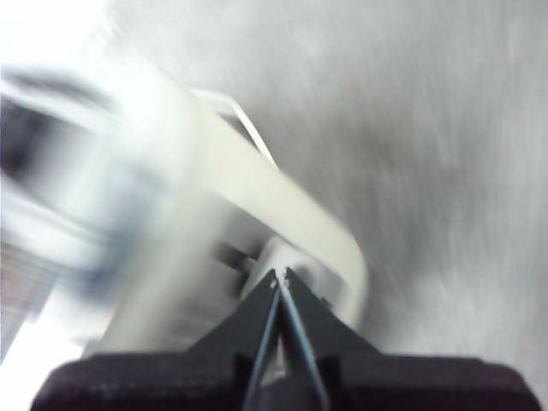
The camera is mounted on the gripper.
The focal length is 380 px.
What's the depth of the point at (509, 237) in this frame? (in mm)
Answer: 223 millimetres from the camera.
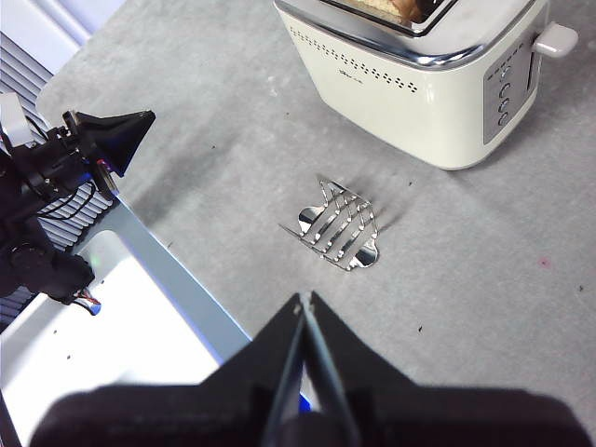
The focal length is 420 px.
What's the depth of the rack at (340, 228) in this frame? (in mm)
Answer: 490 millimetres from the camera.
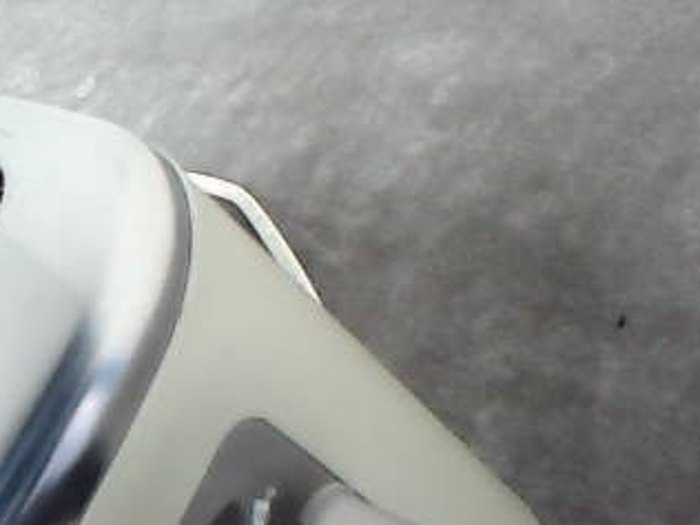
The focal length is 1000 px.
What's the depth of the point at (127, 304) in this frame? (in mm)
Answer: 141 millimetres from the camera.
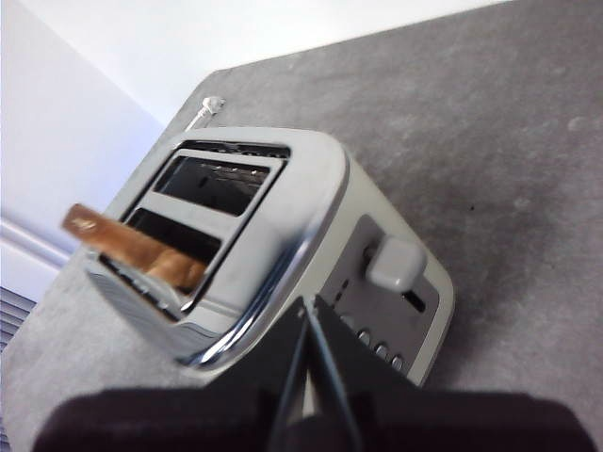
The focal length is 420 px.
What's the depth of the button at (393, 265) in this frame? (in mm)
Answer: 220 millimetres from the camera.
